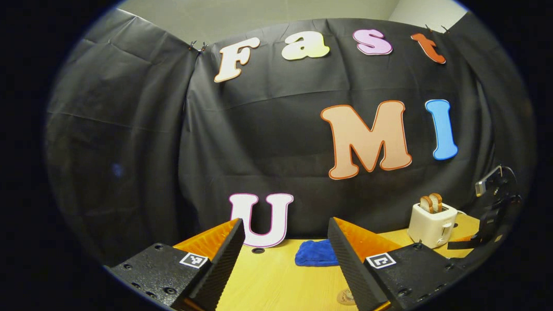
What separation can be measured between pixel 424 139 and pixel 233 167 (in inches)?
32.89

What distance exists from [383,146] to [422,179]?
0.26 meters

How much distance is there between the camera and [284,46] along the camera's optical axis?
700 millimetres

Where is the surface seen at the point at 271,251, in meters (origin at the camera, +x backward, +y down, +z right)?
(-0.565, 0.437, -0.028)

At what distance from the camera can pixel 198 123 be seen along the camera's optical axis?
78.2 centimetres

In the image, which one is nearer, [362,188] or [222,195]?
[362,188]

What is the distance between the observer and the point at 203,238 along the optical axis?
0.10 meters

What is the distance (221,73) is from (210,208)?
2.741 ft

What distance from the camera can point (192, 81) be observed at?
828 millimetres

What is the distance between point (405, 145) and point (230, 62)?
1.00 meters

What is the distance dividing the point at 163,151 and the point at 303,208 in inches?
28.42

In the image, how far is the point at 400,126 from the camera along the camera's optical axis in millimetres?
492

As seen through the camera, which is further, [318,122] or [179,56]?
[179,56]

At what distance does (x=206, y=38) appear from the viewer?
93.8 centimetres

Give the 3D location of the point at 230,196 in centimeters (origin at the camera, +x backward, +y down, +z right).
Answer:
(-73.3, 21.9, -21.8)

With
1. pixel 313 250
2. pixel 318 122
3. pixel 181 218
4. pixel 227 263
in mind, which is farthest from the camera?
pixel 181 218

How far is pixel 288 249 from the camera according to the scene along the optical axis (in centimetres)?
56.9

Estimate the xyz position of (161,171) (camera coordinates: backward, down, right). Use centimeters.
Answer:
(-67.1, 9.8, -56.5)

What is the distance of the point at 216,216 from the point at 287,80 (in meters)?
0.80

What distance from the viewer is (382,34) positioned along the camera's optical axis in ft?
1.72

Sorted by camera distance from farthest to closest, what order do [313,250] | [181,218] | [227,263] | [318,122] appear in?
[181,218] > [318,122] > [313,250] > [227,263]

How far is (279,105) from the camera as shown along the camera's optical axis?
25.99 inches
